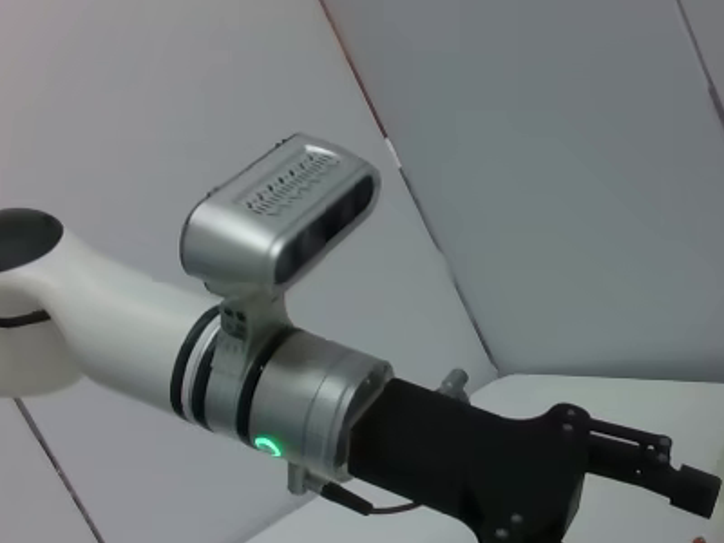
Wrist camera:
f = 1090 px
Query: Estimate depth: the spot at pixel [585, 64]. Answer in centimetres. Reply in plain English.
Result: Along the camera's viewing axis, the spot at pixel [585, 64] is 78.9 centimetres out.
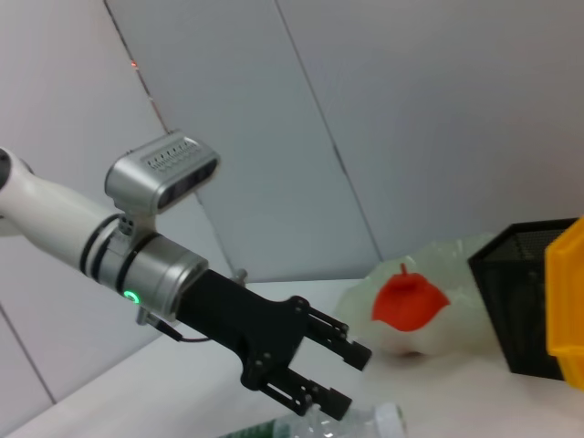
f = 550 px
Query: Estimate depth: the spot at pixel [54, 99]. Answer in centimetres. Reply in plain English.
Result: Along the camera's viewing axis, the spot at pixel [54, 99] is 96.4 centimetres out.
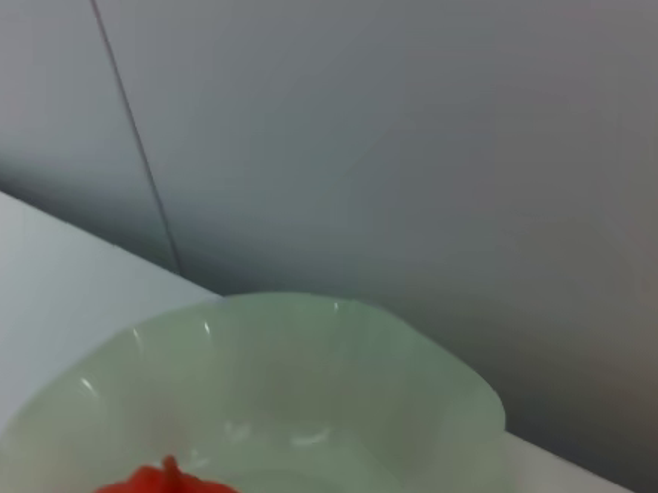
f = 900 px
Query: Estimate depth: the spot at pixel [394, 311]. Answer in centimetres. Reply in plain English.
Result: Along the camera's viewing axis, the spot at pixel [394, 311] is 48.2 centimetres out.
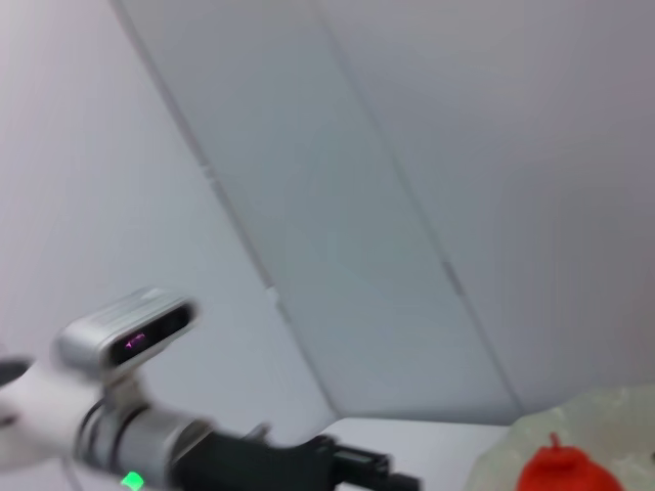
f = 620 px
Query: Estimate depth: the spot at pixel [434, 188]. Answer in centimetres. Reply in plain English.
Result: Along the camera's viewing axis, the spot at pixel [434, 188] is 70.7 centimetres out.
